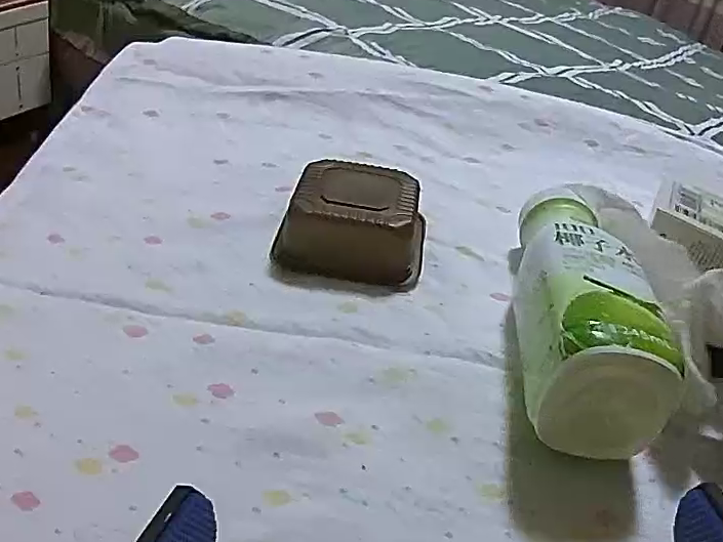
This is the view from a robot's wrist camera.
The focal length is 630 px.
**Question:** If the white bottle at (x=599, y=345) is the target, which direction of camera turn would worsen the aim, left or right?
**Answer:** left

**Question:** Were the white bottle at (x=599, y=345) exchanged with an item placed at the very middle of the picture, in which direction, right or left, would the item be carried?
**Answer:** right

